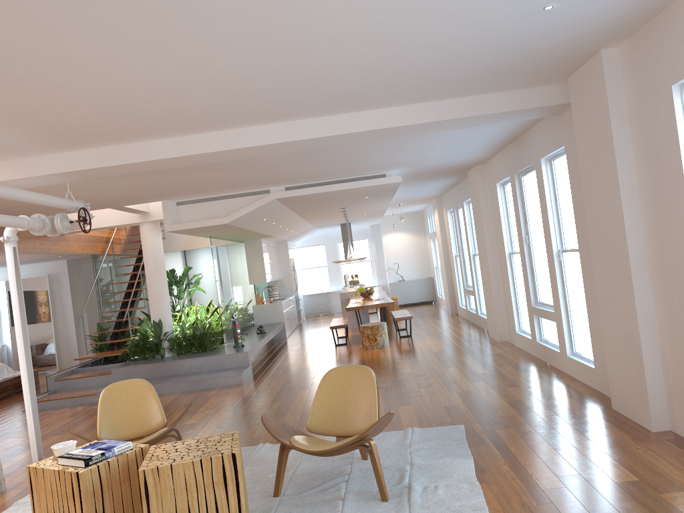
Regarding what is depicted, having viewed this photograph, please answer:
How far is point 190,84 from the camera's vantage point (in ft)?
12.8

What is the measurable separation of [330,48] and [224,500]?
270 centimetres

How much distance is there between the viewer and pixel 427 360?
325 inches

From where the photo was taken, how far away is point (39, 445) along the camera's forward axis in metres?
5.60

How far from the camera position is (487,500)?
3504mm

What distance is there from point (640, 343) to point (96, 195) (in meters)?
6.06

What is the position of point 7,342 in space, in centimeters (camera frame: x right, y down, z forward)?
(-722, 185, 1277)

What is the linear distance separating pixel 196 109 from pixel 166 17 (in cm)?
164

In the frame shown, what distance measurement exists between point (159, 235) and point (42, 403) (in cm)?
302

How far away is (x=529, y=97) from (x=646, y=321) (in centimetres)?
213

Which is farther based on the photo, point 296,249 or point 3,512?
point 296,249

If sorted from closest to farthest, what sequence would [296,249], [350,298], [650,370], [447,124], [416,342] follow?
[650,370], [447,124], [416,342], [350,298], [296,249]

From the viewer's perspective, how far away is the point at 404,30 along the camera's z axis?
3.44 metres

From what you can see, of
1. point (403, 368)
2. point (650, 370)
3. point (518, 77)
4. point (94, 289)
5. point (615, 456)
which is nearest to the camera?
point (615, 456)

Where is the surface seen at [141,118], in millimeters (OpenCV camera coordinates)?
(-1532, -1052, 4520)

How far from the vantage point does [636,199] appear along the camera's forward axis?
4294mm

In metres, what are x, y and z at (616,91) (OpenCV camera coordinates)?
(1.99, -1.20, 4.30)

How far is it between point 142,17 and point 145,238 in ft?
23.4

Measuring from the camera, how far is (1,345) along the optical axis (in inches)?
503

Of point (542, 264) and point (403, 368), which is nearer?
point (542, 264)

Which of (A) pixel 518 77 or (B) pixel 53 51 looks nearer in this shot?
(B) pixel 53 51

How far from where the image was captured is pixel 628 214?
4293 mm

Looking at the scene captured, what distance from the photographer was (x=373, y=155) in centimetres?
694
